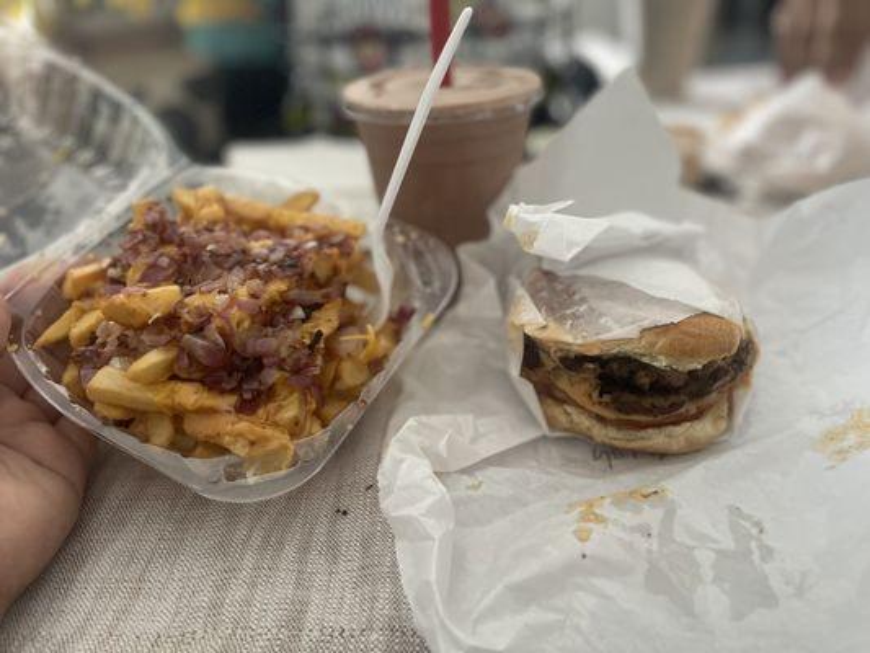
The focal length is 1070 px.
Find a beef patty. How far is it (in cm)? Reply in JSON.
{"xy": [648, 379], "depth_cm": 46.2}
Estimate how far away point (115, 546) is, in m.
0.45
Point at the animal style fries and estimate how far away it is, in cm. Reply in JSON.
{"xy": [224, 327], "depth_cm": 43.5}
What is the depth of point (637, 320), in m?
0.46
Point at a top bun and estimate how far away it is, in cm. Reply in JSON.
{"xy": [656, 343], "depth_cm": 45.3}
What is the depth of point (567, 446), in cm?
48.8
